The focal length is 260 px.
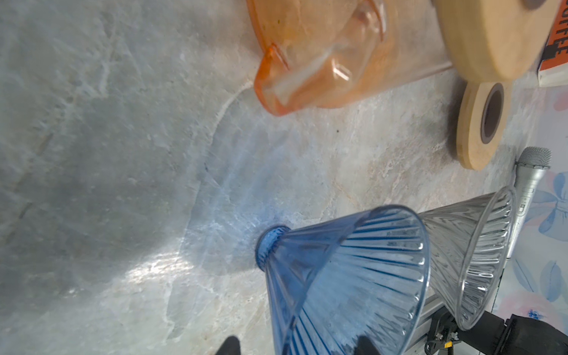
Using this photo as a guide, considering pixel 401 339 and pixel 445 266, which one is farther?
pixel 445 266

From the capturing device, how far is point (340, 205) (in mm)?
199

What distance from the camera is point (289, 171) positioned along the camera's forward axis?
0.539ft

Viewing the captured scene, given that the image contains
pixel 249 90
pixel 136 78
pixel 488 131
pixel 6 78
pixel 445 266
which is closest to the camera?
pixel 6 78

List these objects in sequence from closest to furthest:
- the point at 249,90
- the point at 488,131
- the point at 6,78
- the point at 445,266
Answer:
the point at 6,78
the point at 249,90
the point at 445,266
the point at 488,131

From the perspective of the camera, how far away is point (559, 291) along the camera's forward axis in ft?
1.724

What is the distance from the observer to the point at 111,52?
106 mm

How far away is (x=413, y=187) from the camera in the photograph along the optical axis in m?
0.262

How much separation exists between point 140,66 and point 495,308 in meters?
0.878

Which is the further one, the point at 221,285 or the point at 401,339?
the point at 221,285

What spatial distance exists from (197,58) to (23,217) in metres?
0.089

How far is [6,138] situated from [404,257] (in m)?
0.168

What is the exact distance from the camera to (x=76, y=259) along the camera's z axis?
0.109 m

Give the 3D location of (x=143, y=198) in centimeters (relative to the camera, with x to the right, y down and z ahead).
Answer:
(-6.3, 0.9, 12.0)

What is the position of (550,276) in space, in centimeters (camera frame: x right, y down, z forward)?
(61.9, 21.3, 53.9)

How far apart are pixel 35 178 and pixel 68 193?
0.41 inches

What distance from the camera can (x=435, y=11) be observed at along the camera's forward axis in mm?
75

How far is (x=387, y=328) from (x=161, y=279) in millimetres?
122

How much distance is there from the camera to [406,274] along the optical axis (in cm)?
12.9

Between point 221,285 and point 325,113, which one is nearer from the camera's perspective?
point 221,285

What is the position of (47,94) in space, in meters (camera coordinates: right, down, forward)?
(-0.083, -0.027, 0.098)

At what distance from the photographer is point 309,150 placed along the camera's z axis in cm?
17.1

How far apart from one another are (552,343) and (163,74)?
53.6 centimetres
